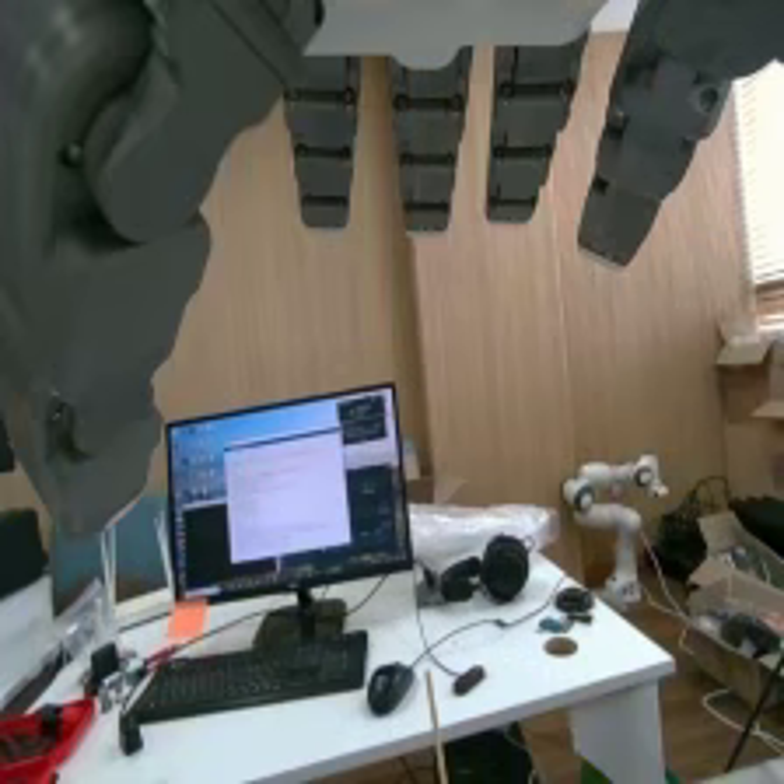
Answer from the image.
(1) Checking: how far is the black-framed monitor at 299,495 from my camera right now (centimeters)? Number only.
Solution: 108.6
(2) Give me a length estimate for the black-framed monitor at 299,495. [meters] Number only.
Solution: 0.540
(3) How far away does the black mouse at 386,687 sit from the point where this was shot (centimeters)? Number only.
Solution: 79.3
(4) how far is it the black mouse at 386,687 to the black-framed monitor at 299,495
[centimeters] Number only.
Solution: 40.6
